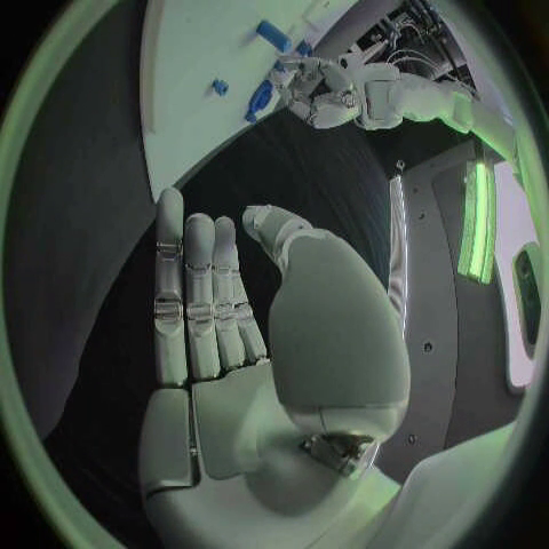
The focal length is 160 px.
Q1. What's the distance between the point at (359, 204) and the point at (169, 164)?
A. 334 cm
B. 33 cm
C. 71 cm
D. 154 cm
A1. D

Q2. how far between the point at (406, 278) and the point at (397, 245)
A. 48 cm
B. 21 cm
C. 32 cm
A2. A

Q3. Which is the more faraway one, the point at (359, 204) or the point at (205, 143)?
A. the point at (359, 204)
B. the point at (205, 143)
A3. A

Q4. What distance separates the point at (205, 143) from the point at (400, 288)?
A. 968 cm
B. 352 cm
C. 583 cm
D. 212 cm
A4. D

